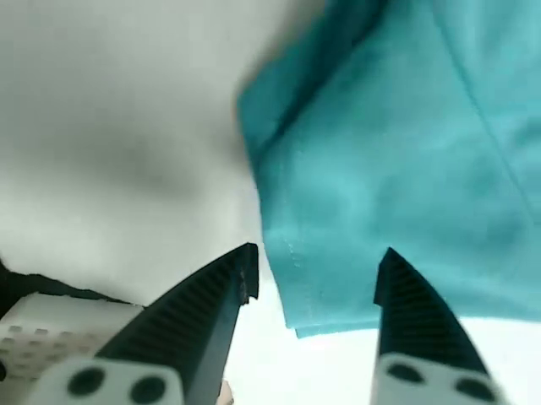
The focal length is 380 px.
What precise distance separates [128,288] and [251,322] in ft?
0.179

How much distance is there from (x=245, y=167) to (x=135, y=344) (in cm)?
7.1

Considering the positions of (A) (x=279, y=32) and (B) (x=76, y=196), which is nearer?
(A) (x=279, y=32)

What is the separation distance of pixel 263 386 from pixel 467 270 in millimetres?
111

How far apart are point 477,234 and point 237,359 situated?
119 mm

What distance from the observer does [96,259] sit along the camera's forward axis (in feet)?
0.505

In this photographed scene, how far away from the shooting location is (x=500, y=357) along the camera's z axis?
17.4 cm

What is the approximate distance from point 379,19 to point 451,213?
73mm

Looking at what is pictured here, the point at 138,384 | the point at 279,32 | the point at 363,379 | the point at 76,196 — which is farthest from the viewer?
the point at 363,379

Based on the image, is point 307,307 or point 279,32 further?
point 307,307

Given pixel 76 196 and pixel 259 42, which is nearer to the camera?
pixel 259 42

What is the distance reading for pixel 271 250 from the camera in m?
0.148

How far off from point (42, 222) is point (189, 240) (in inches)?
2.22

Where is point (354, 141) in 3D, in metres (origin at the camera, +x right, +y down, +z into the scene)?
(0.025, -0.021, 0.128)

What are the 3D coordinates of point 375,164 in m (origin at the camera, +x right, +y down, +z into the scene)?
(0.034, -0.013, 0.133)

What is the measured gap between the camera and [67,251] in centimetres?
15.3

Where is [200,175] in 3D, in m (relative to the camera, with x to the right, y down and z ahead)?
(-0.029, -0.010, 0.139)

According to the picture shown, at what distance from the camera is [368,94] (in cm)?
12.1

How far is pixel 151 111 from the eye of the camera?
12.9cm

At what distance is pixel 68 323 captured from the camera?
0.154m

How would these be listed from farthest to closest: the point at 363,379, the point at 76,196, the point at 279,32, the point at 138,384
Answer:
the point at 363,379
the point at 76,196
the point at 279,32
the point at 138,384

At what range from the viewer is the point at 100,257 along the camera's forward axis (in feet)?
0.505

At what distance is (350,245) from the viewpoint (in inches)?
5.81
